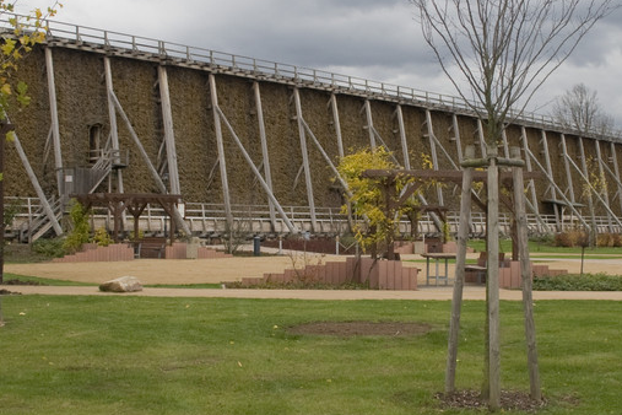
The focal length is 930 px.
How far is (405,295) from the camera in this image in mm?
18682

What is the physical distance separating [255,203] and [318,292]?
32.0 metres

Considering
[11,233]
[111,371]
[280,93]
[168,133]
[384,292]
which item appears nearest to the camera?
[111,371]

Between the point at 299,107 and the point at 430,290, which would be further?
the point at 299,107

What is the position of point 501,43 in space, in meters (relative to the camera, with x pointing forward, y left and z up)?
(8.14, -1.68, 1.45)

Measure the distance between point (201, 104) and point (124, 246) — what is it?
61.8ft

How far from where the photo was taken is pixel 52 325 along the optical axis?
11.7 m

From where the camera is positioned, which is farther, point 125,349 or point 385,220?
point 385,220

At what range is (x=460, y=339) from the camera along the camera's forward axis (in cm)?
1153

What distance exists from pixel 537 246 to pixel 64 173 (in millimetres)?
26724

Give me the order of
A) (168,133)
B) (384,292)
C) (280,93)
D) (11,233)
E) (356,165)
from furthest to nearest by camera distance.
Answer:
(280,93) → (168,133) → (11,233) → (356,165) → (384,292)

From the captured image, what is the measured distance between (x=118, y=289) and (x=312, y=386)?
10674 mm

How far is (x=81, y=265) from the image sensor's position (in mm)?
29057

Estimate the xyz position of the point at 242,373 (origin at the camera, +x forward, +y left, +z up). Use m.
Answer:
(8.87, 0.65, -1.59)

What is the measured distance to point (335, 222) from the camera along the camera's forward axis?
54510mm

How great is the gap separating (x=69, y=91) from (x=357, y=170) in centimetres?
2465

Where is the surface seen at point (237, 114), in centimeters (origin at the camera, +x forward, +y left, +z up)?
(5206, 409, 517)

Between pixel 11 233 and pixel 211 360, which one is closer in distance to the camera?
pixel 211 360

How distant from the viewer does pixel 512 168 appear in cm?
769

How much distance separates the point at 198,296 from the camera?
17126mm

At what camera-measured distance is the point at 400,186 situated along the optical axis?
2217cm

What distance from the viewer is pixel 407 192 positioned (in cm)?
1992

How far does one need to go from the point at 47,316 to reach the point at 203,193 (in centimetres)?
3648
